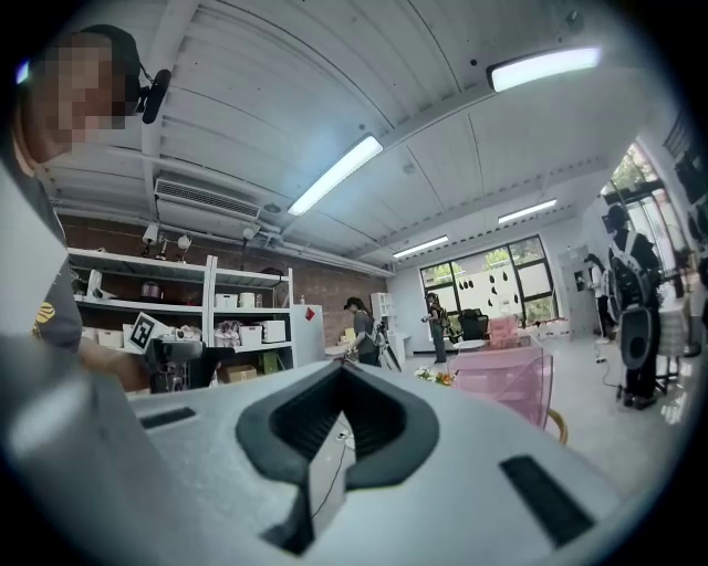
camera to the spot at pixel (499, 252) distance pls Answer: Approximately 139.7in.
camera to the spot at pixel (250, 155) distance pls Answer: Approximately 52.3in.
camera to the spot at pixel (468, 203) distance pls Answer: Approximately 93.7in.
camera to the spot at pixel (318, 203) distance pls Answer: Approximately 90.6in.
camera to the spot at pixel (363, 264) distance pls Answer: Approximately 159.4in.
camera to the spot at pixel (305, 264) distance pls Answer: Approximately 131.2in.
